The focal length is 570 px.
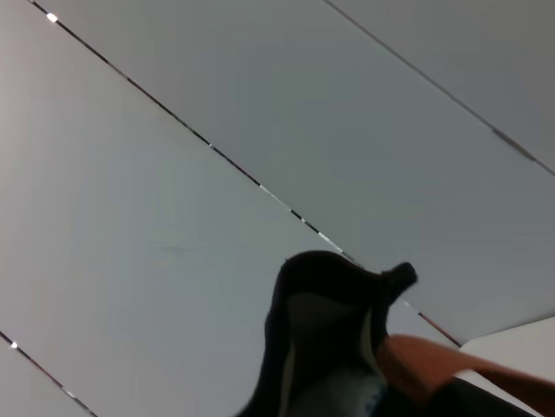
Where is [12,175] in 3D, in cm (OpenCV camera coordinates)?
(-37.9, -4.8, 82.0)

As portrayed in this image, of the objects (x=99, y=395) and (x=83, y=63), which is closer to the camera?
(x=99, y=395)

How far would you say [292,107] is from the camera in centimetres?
69.7

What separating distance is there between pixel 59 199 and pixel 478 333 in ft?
2.043

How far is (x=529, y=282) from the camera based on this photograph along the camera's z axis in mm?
664

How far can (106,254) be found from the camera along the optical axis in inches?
31.84

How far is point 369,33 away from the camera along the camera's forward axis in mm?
544

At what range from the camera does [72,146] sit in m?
0.850

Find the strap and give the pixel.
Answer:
[439, 365]

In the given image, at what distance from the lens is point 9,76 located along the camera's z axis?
2.829 feet

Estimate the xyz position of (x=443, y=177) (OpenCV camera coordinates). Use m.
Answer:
(0.181, -0.034, 0.622)

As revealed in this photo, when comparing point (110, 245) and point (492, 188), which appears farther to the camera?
point (110, 245)

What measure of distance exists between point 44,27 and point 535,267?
781 millimetres

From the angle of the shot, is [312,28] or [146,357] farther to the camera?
[146,357]

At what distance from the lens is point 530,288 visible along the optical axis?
0.671 metres

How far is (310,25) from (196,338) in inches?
17.63

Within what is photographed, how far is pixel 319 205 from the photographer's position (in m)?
0.810

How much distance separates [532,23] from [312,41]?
22.6 centimetres
